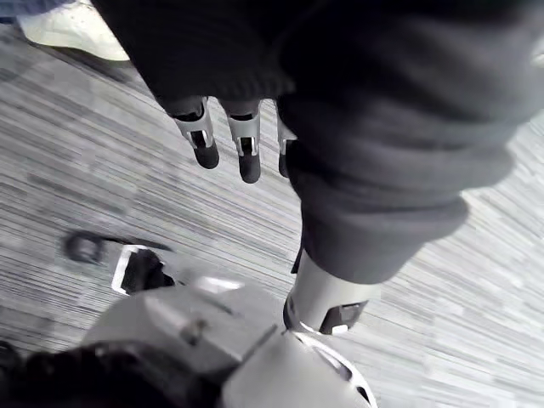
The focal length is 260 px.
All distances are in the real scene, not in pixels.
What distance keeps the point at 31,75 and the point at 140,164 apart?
0.247 meters

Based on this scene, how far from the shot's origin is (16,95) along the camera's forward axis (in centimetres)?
46.8

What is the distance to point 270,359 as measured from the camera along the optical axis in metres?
0.150

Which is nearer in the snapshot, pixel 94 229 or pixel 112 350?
pixel 112 350

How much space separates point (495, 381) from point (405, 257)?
1.203 meters

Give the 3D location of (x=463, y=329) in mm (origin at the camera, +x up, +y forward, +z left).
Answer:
(-377, 852, -605)

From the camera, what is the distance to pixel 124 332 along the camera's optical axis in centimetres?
19.8

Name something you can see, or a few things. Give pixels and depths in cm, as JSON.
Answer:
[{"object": "carpet", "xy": [77, 170], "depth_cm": 49.6}]

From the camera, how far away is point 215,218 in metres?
0.582

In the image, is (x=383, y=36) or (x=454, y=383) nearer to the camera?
(x=383, y=36)

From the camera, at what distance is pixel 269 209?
0.636 m

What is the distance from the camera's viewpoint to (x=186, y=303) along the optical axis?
0.648ft

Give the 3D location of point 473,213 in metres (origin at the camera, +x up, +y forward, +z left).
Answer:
(0.003, 0.920, -0.687)

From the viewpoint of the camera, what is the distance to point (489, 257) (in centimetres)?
93.0

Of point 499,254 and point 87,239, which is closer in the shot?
point 87,239

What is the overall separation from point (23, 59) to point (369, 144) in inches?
28.00

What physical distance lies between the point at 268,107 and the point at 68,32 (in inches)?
16.61

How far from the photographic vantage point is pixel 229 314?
199 millimetres
